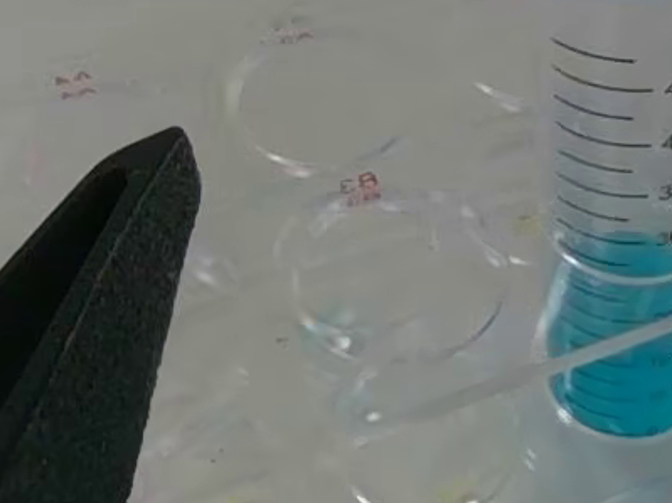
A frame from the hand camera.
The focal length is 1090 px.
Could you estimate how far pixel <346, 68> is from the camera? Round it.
29 centimeters
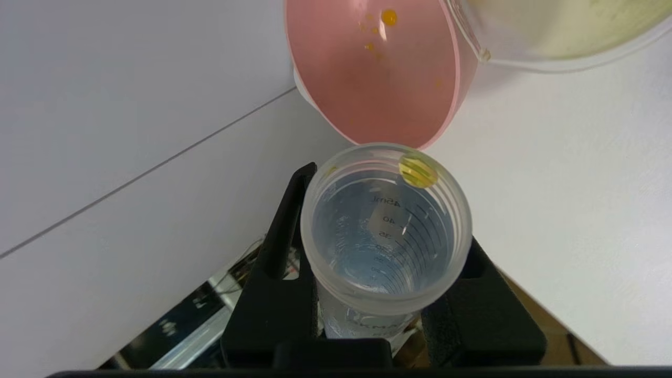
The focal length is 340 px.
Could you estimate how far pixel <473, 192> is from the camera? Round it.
33 centimeters
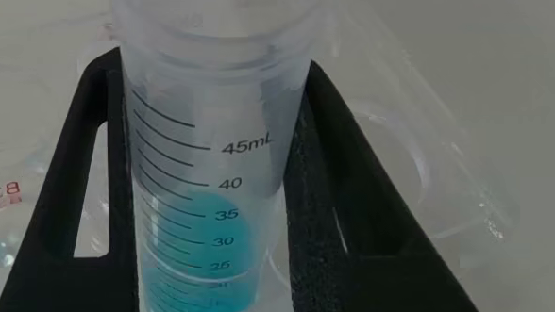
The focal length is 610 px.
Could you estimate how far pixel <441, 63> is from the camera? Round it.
28 centimeters
